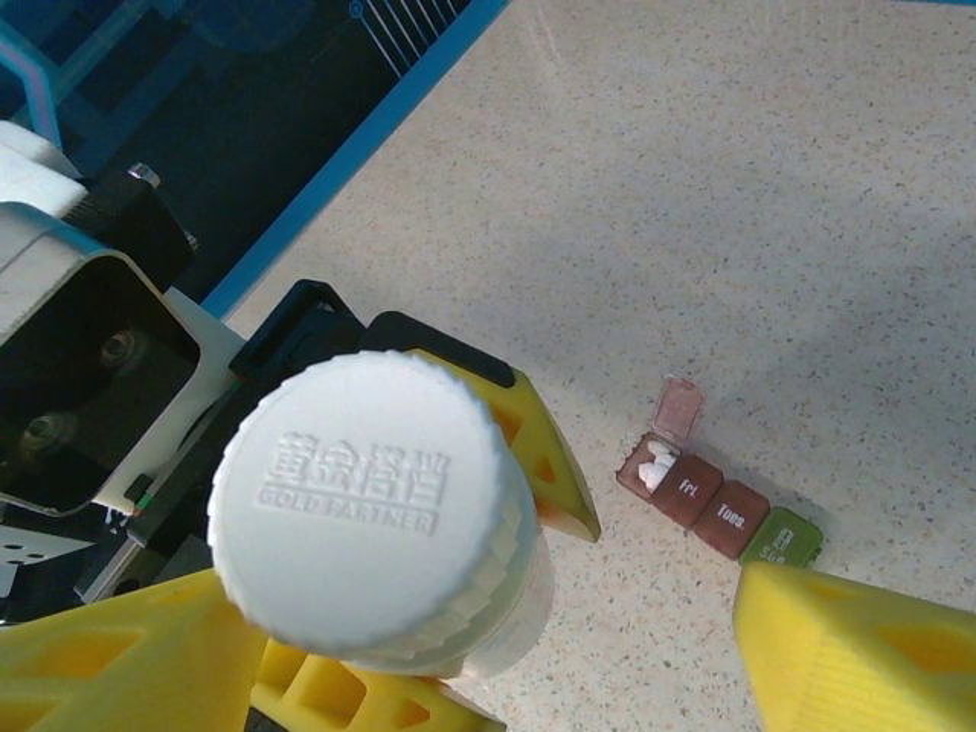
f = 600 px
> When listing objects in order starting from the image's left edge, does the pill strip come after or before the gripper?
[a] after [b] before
a
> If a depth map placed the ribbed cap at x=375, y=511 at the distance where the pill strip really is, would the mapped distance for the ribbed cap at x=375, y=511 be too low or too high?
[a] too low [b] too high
b
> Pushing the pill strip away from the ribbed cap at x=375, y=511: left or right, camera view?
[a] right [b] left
a
